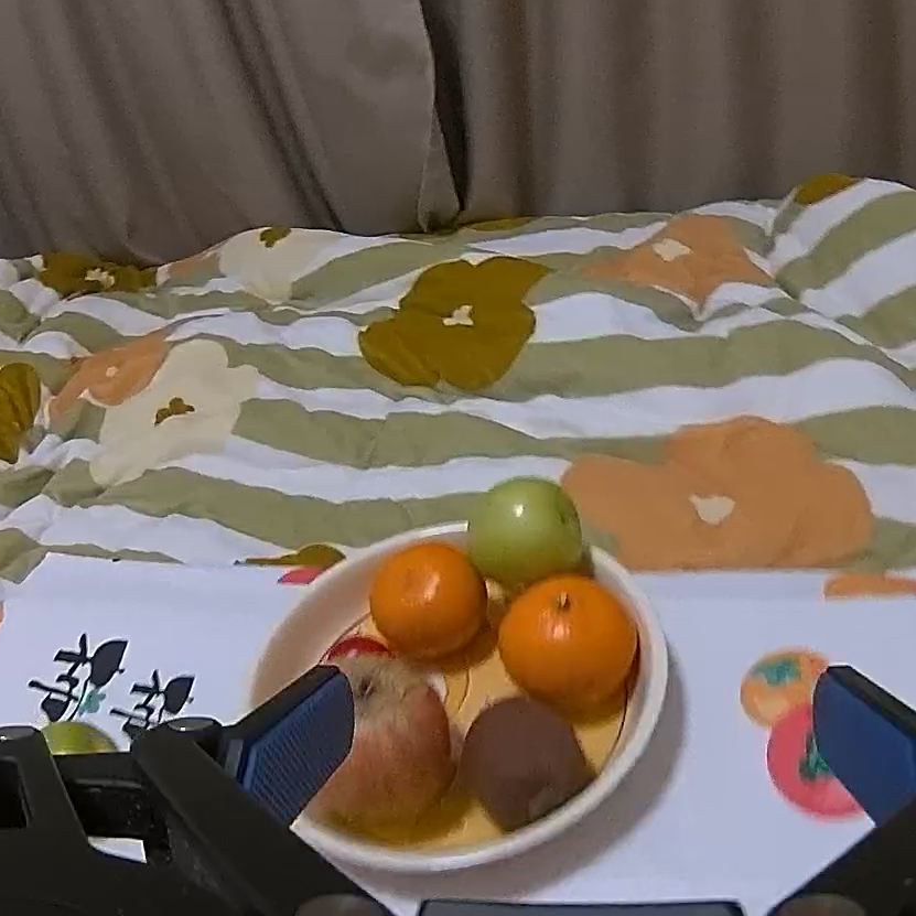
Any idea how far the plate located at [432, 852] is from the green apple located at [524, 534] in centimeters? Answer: 15.2
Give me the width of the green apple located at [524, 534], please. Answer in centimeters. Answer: 5.5
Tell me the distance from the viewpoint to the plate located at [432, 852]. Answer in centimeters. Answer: 28.8
